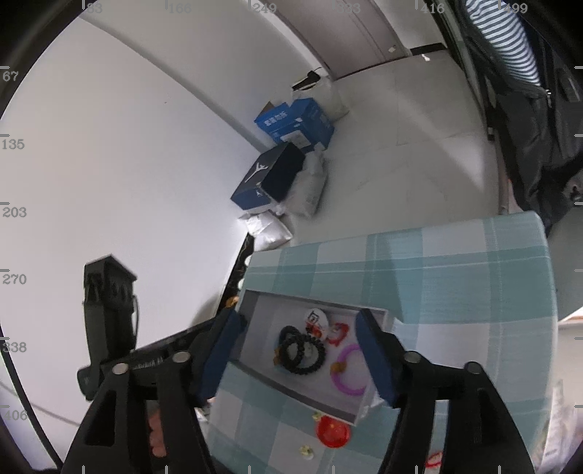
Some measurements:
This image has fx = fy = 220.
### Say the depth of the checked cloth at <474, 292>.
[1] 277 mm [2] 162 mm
2

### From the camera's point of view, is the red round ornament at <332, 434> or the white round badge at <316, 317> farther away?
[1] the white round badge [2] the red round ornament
1

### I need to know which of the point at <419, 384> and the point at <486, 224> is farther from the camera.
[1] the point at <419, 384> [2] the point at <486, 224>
2

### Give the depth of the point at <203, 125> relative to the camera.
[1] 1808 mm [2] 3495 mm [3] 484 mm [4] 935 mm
4

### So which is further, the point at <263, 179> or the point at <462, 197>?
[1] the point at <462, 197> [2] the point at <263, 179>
2

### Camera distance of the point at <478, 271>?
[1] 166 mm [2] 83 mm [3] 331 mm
1

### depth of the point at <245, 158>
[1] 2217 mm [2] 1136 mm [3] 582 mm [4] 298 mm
2

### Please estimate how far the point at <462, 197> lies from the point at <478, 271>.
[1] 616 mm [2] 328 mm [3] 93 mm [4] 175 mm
1

